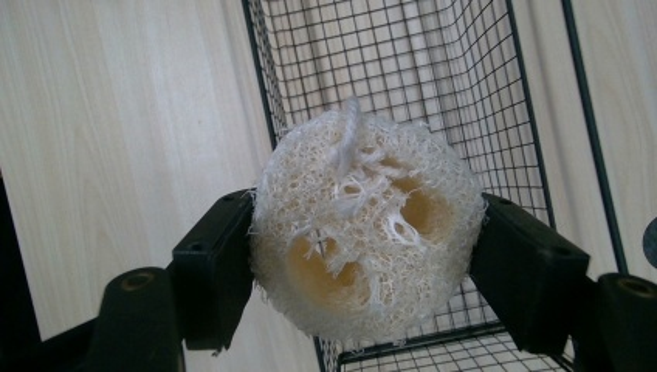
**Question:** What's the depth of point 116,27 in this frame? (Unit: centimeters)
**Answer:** Approximately 27.3 cm

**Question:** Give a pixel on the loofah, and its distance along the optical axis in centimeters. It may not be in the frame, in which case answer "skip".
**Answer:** 363,233, 7.0 cm

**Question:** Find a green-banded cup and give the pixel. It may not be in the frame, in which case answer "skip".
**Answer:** skip

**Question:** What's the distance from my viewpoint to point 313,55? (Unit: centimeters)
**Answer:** Approximately 26.7 cm

